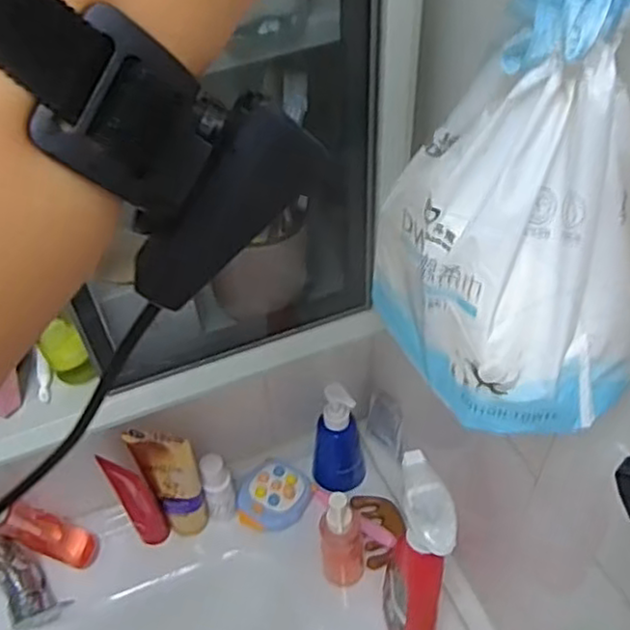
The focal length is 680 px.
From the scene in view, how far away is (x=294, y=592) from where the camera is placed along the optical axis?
0.77 meters

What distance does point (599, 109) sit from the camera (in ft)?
1.01

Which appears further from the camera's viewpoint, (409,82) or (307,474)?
(307,474)

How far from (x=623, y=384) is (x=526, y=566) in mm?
430

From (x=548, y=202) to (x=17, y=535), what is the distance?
662mm

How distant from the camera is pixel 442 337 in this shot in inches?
14.91

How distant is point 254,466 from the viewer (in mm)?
863

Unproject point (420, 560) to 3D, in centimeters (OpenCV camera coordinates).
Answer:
(9.4, 22.0, 58.5)

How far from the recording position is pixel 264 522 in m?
0.80

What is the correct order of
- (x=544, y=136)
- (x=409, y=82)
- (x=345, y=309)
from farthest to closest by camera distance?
(x=345, y=309) > (x=409, y=82) > (x=544, y=136)

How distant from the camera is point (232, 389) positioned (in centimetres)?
84.8

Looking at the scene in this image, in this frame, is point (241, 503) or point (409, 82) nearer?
point (409, 82)

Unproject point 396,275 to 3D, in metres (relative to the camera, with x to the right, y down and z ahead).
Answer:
(0.049, -0.021, 0.419)

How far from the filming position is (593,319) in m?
0.35

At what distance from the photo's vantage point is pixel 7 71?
0.16 meters

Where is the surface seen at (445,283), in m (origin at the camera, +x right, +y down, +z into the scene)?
(0.066, -0.014, 0.357)

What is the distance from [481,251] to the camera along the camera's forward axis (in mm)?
334

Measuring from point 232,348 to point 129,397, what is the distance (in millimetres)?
97

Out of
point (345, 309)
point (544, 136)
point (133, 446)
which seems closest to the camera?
point (544, 136)

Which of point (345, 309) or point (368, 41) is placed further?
point (345, 309)

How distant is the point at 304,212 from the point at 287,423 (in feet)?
1.31

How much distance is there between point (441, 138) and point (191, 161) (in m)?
0.20

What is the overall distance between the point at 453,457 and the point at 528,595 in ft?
0.59
